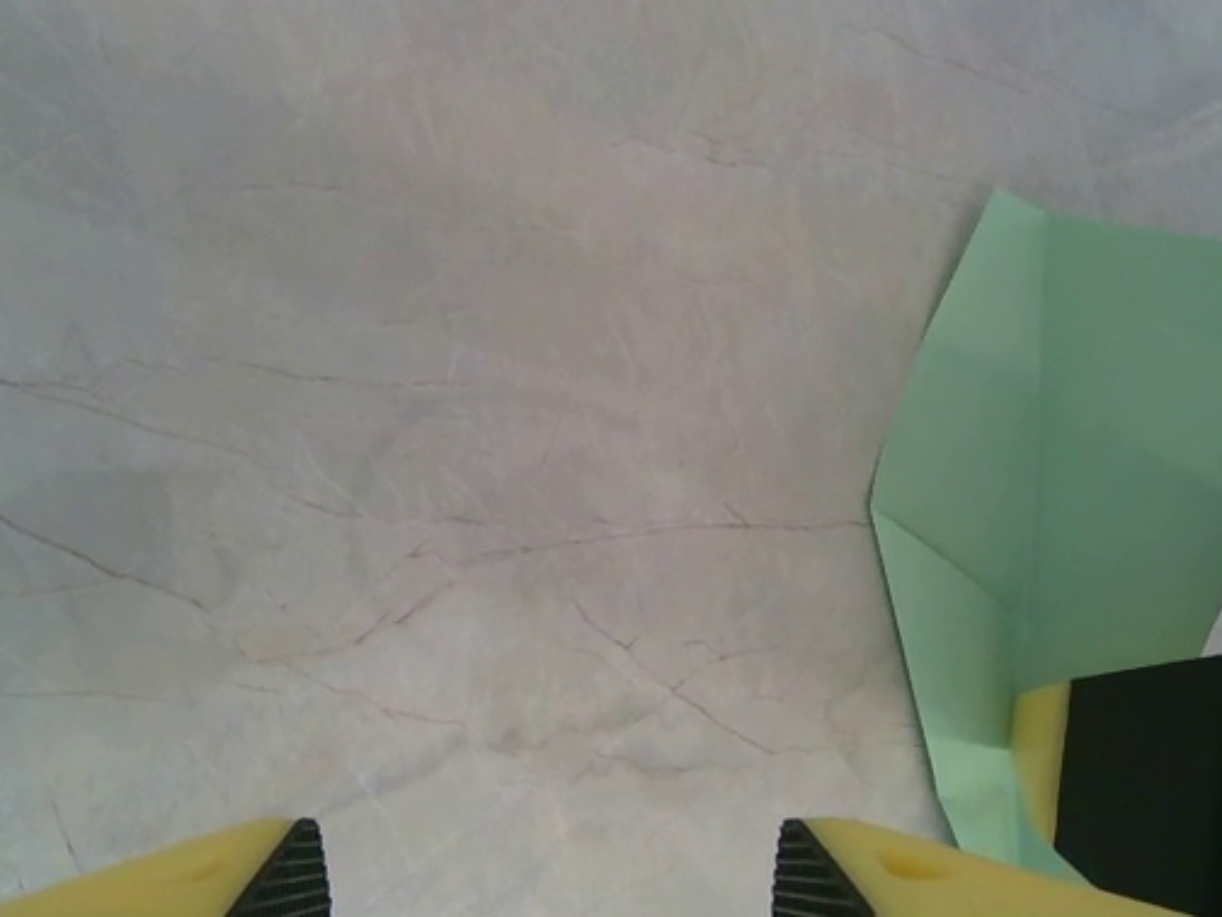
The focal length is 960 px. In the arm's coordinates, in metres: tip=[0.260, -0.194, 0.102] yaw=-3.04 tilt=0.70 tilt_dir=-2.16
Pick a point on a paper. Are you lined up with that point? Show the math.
Paper: pixel (1114, 384)
Going straight down, the gripper lands at: (317, 735)
Offset right in the picture ≈ 0.223 m
Offset up in the picture ≈ 0.081 m
Picture right, in the arm's axes = (cos(yaw), sin(yaw)) = (cos(-3.04), sin(-3.04)) = (-0.995, -0.101)
Picture up, in the arm's axes = (-sin(yaw), cos(yaw)) = (0.101, -0.995)
Move = offset right · picture right + offset up · picture up = 0.223 · (-0.995, -0.101) + 0.081 · (0.101, -0.995) = (-0.214, -0.103) m
Target = tip + move = (0.260, -0.194) + (-0.214, -0.103) = (0.046, -0.297) m
Distance to move = √((-0.214)² + (-0.103)²) = 0.237 m
Lined up (within 0.02 m)? 0.237 ≥ 0.02, so no
